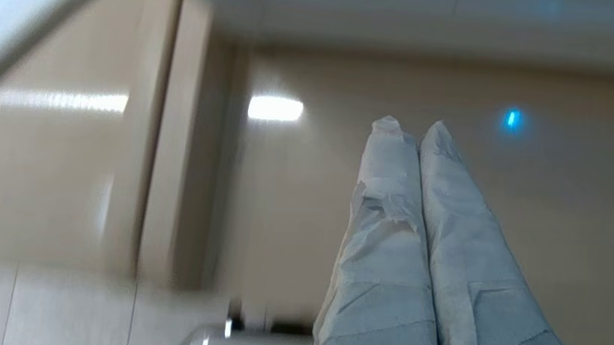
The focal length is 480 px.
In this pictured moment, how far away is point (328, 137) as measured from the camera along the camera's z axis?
22.4 centimetres

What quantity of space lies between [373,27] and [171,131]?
9.6cm

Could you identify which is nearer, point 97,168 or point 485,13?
point 485,13

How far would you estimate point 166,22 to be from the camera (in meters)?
0.226

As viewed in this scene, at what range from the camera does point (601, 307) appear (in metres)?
0.183

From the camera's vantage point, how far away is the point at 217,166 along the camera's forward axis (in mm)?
232

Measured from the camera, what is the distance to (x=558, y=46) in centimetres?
17.6

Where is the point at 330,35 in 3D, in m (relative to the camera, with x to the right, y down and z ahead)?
(0.011, -0.059, 0.211)

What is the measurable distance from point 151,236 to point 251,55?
0.312ft

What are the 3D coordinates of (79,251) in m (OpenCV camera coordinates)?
(-0.107, 0.038, 0.248)

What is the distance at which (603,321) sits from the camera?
182 millimetres

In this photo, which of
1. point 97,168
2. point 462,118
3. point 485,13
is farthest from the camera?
point 97,168

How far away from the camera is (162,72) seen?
223mm

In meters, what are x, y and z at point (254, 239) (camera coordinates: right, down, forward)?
(-0.023, 0.030, 0.227)

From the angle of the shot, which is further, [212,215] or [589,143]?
[212,215]

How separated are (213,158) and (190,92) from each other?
0.031 metres

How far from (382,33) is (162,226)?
0.121 meters

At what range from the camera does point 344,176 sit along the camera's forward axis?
0.720ft

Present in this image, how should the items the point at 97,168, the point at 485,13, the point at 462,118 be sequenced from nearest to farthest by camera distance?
the point at 485,13
the point at 462,118
the point at 97,168

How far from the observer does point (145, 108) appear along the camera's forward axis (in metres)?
0.222

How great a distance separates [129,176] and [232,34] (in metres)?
0.079

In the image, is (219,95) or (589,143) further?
(219,95)
